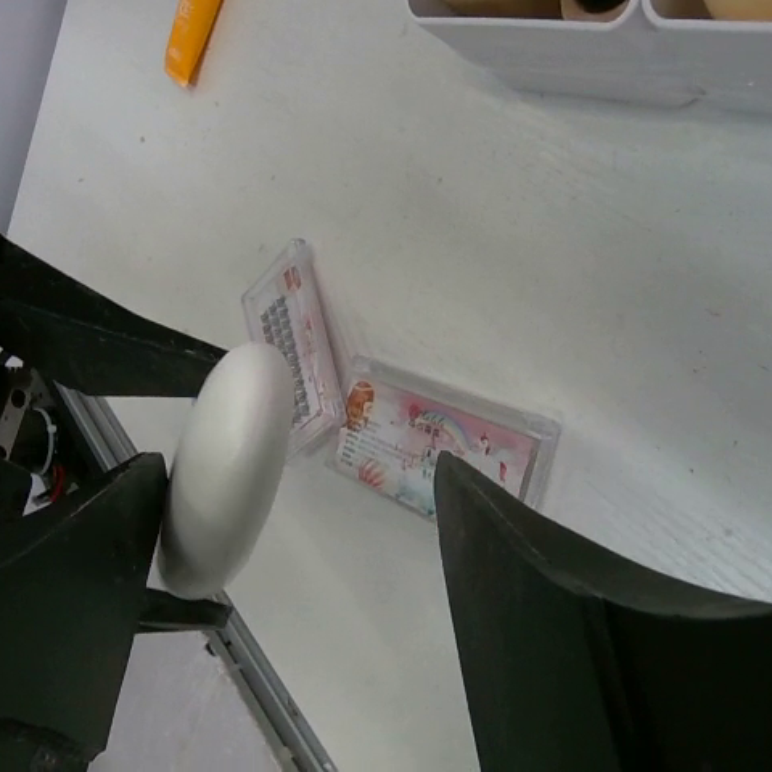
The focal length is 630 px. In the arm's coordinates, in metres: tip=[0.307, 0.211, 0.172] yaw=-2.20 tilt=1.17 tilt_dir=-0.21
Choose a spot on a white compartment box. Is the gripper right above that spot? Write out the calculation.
White compartment box: pixel (618, 60)
Going straight down, the gripper lands at: (300, 465)
Offset right in the picture ~ 0.043 m
Offset up in the picture ~ 0.134 m
Picture right, in the arm's axes = (cos(yaw), sin(yaw)) = (cos(-2.20), sin(-2.20)) = (-0.589, -0.808)
Picture up, in the arm's axes = (-sin(yaw), cos(yaw)) = (0.808, -0.589)
Move = offset right * picture right + offset up * picture up = 0.043 * (-0.589, -0.808) + 0.134 * (0.808, -0.589) = (0.083, -0.114) m
New position = tip + move = (0.307, 0.211) + (0.083, -0.114) = (0.390, 0.097) m
Distance to move = sqrt(0.083**2 + (-0.114)**2) = 0.141 m
Lined up (within 0.02 m)? 0.141 >= 0.02, so no
